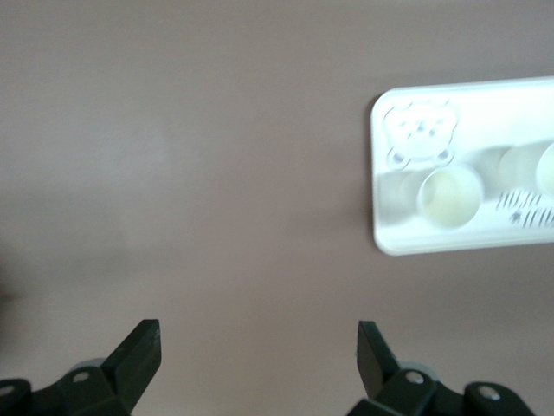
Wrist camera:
What left/right and up/down correction puts the cup at pixel (525, 166) dead ahead of the jaws?
Right by 307 mm / up by 95 mm.
Along the approach axis only, how far from the fingertips to the cup at pixel (525, 166)?
~248 mm.
From the jaws, how far left or right is the tray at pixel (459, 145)?
Right by 255 mm.
